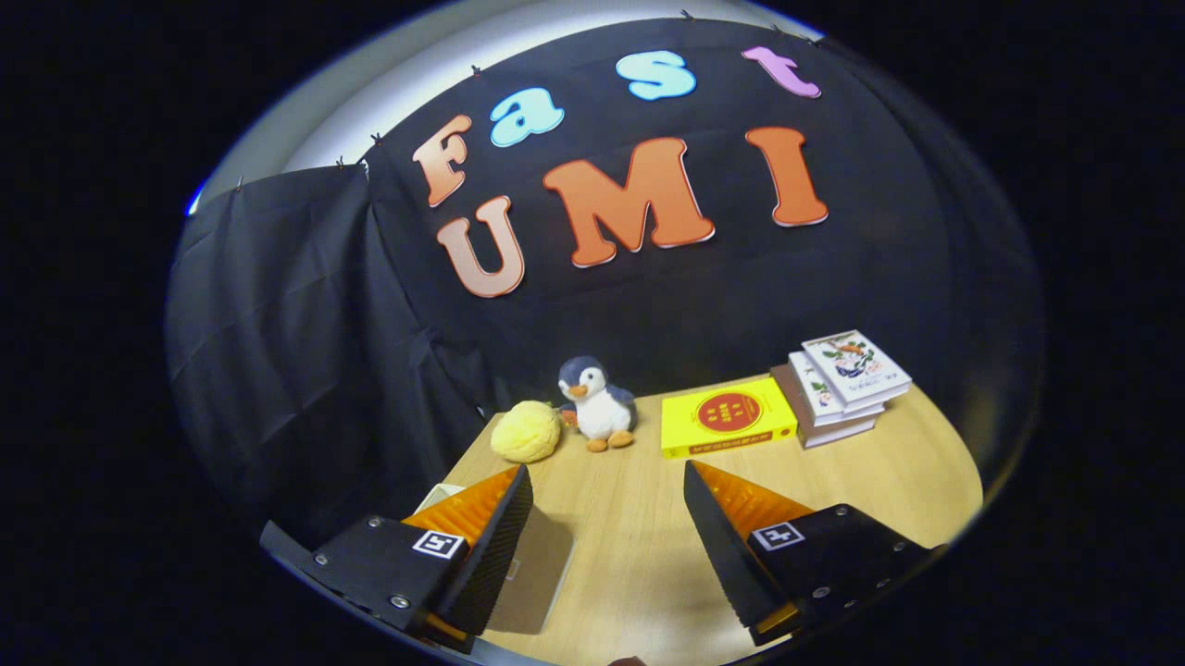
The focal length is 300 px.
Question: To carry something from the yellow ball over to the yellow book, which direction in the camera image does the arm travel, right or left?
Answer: right

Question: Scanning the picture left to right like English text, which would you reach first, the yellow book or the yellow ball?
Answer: the yellow ball

